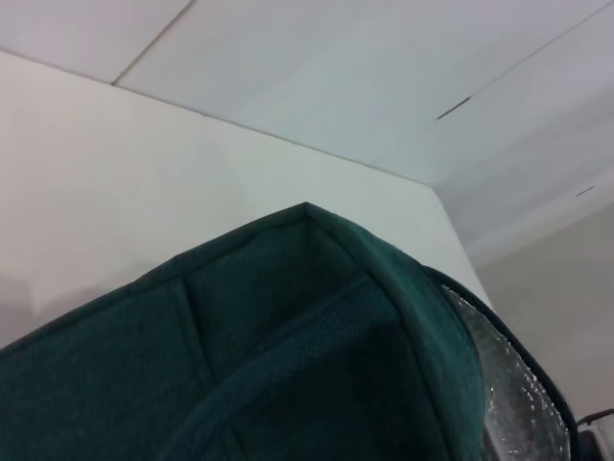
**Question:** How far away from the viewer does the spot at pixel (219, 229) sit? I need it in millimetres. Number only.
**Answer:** 462

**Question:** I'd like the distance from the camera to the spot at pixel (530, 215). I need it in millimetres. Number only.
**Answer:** 1359

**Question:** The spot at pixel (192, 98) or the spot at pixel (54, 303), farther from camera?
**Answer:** spot at pixel (192, 98)

